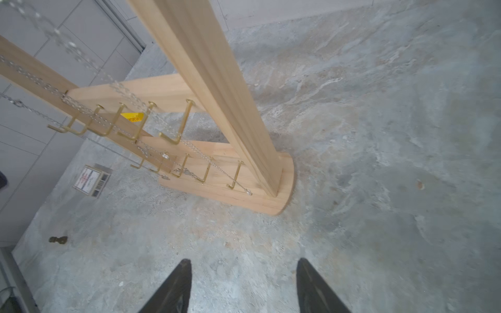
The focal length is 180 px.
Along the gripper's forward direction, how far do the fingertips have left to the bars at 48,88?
13.0 cm.
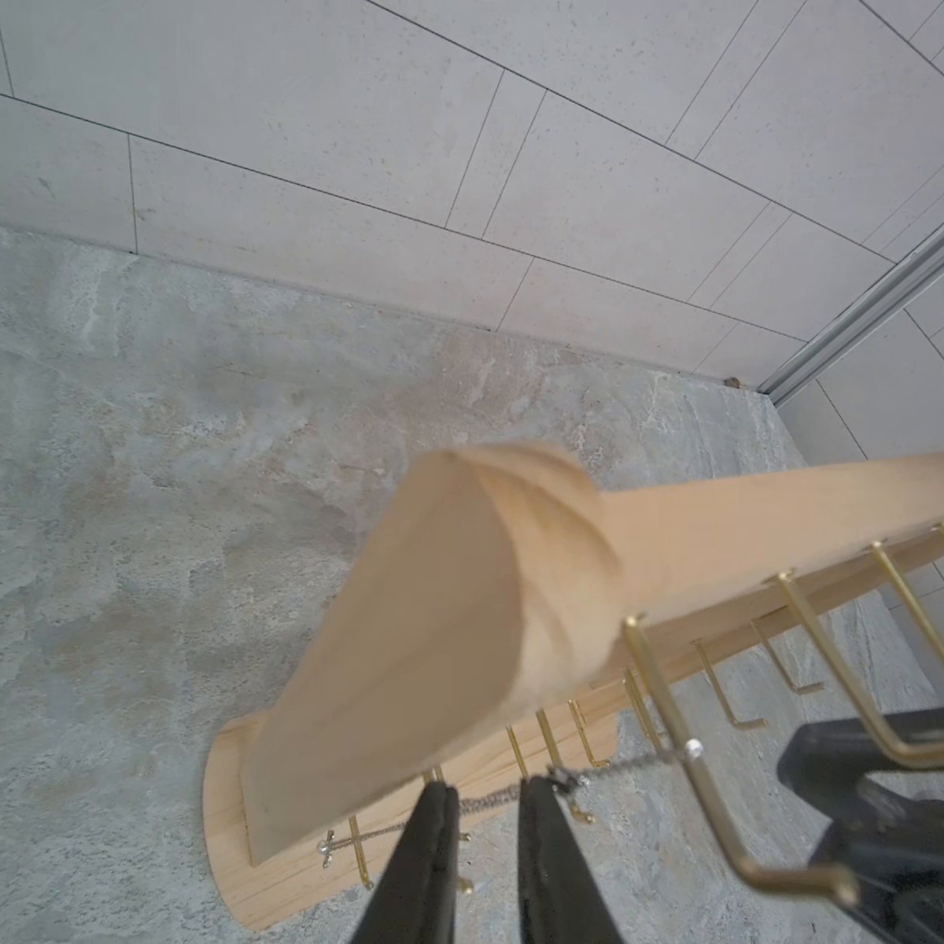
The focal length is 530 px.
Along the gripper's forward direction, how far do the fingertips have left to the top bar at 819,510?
2.2 cm.
